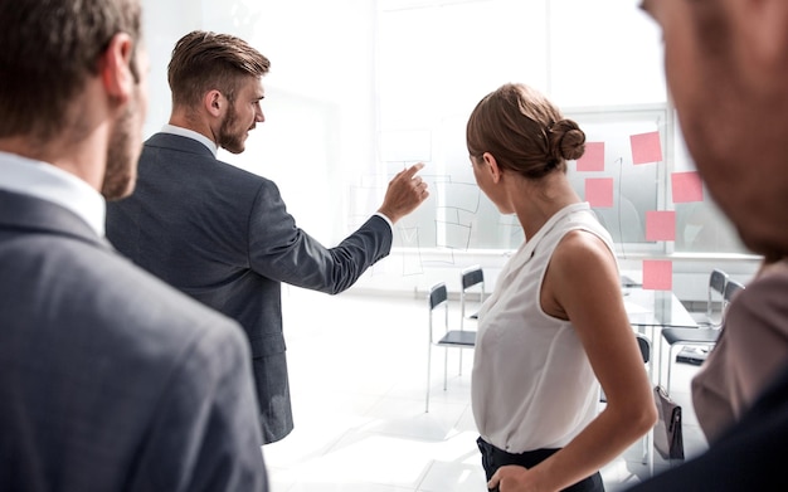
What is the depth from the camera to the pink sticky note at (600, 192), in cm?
301.0
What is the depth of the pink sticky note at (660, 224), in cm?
291.4
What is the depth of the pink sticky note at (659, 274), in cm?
292.4
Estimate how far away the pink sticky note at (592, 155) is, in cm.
325.8
